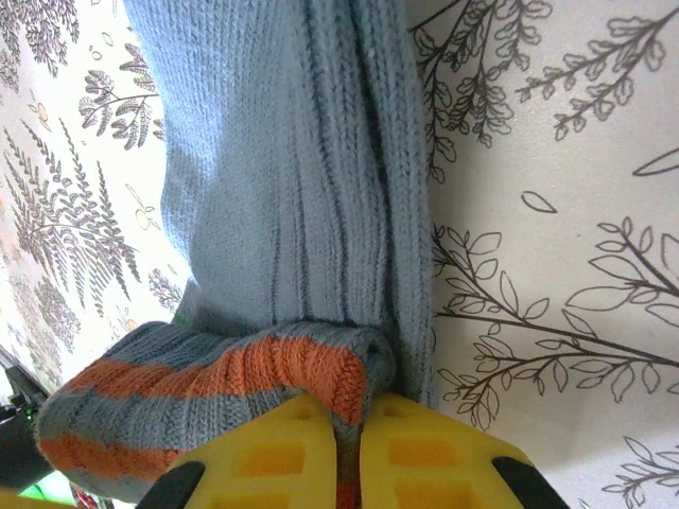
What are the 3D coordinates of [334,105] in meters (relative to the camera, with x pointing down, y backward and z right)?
(-0.027, -0.076, -0.001)

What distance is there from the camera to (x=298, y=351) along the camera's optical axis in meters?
0.09

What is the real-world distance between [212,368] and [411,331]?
0.05 metres

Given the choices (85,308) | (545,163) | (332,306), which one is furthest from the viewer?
(85,308)

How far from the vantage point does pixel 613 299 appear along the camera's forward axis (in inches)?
2.52

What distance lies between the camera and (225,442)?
69mm

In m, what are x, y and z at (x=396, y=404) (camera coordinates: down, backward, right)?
(0.030, -0.082, 0.011)

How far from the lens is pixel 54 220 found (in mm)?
207

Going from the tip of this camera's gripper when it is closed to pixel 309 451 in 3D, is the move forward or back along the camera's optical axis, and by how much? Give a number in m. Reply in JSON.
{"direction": "back", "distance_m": 0.027}

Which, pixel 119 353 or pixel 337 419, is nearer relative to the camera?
pixel 337 419

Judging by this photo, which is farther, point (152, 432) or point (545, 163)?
point (152, 432)

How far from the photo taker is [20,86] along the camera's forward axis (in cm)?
17.6

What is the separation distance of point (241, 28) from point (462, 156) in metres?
0.05

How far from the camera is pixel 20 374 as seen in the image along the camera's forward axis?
0.42 meters

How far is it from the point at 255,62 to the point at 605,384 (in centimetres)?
9.1

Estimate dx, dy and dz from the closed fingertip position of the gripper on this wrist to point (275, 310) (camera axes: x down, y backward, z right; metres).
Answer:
(-0.021, -0.014, -0.019)

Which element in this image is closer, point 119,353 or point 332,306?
point 332,306

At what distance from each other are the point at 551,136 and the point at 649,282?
0.03 metres

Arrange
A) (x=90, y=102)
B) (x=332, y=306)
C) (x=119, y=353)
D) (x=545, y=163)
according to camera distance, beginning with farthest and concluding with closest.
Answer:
(x=90, y=102)
(x=119, y=353)
(x=332, y=306)
(x=545, y=163)

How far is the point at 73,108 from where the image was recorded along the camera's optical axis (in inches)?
6.00

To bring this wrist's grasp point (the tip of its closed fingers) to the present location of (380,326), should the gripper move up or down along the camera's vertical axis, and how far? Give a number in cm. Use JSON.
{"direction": "up", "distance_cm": 2.1}

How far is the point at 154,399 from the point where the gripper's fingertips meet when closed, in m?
0.05

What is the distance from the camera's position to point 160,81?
10.7 centimetres

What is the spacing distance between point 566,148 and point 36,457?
0.46 meters

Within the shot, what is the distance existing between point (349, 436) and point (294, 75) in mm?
69

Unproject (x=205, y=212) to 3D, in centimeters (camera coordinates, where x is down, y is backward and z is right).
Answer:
(-1.2, -11.8, -3.9)

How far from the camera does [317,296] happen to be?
0.310 ft
